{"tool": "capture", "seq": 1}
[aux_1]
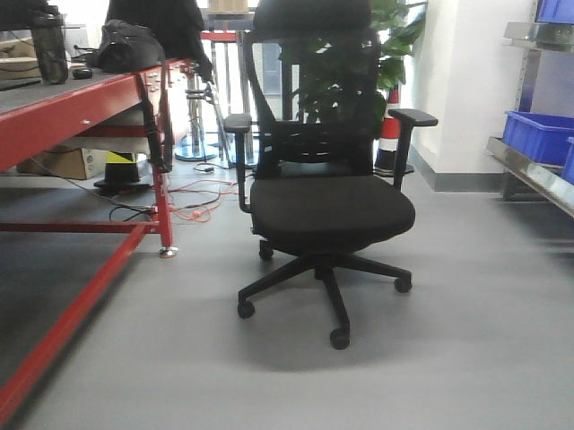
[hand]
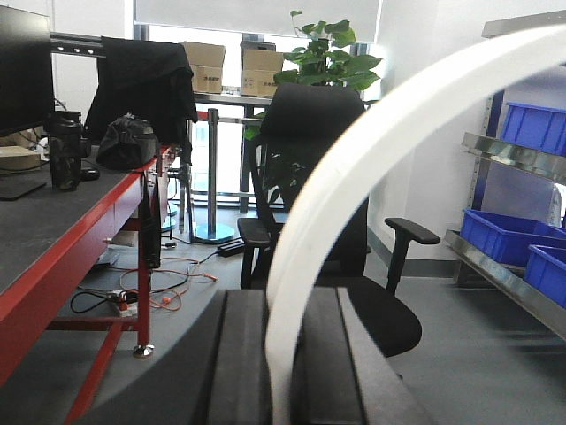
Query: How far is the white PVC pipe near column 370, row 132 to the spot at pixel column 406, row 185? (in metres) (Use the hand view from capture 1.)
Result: 2.5
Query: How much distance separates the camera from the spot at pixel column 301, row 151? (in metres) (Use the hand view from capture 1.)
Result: 1.6
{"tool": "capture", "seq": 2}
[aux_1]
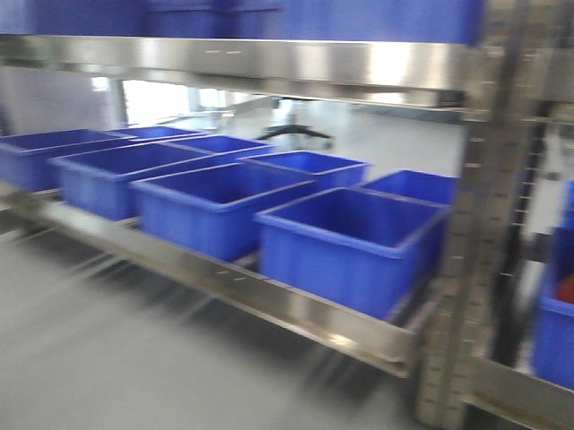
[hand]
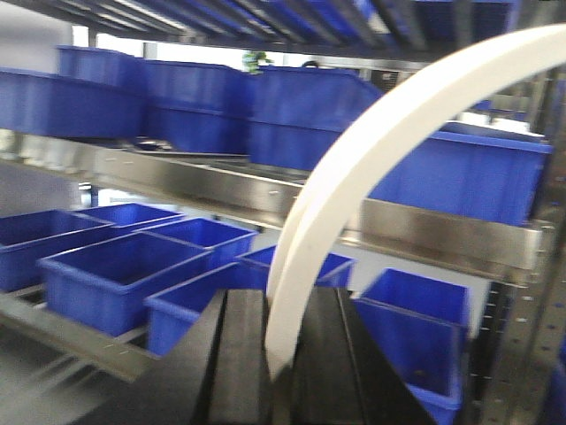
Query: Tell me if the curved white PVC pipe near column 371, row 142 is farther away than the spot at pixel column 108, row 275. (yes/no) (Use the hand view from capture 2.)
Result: No.
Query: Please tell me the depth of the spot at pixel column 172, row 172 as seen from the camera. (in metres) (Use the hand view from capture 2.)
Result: 1.0
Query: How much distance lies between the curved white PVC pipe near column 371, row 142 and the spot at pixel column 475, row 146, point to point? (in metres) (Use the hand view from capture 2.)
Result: 0.8
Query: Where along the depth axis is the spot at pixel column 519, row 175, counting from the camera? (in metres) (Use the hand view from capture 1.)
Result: 2.5
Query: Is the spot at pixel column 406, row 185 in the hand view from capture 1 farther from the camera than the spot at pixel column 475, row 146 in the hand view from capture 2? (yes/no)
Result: Yes.
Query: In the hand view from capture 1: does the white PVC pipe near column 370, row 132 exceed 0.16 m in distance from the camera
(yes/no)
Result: No.
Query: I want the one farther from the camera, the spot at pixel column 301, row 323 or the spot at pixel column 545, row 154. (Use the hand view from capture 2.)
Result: spot at pixel column 545, row 154
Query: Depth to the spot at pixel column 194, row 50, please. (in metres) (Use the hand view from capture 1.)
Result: 2.6
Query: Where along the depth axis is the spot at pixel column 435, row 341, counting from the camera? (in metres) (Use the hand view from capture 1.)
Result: 2.0
